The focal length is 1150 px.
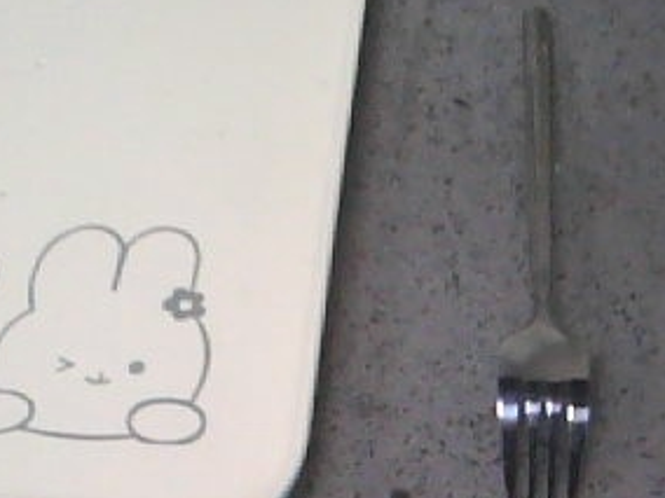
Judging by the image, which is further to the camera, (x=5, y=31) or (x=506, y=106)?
(x=5, y=31)

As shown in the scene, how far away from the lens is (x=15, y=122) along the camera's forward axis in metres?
0.373

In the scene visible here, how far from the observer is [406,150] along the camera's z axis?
360 mm

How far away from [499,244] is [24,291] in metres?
0.138

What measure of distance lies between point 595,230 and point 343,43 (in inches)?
4.27

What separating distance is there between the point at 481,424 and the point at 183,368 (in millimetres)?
82

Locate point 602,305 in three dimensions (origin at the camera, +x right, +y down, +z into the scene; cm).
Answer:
(7.6, 1.6, 32.2)

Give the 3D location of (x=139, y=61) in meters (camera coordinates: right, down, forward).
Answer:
(-0.064, -0.062, 0.387)

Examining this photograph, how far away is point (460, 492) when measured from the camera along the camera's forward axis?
29.1 cm

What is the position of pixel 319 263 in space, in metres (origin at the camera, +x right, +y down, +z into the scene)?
(-0.004, 0.004, 0.323)

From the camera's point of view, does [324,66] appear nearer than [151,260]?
No

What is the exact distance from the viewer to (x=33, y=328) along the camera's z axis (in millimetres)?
326

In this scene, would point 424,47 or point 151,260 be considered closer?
point 151,260

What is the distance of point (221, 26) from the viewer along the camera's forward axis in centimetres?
39.5

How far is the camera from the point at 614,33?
0.387m

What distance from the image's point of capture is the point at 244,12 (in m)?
0.398

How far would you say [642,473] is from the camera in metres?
0.291

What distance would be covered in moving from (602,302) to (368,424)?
0.076 m

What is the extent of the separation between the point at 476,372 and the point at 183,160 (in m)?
0.116

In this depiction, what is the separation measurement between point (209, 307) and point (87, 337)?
3.4 centimetres

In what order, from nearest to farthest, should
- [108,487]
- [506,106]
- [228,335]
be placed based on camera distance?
[108,487]
[228,335]
[506,106]

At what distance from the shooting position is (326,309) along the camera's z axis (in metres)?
0.326

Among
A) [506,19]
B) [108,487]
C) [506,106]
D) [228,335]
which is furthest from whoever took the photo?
[506,19]
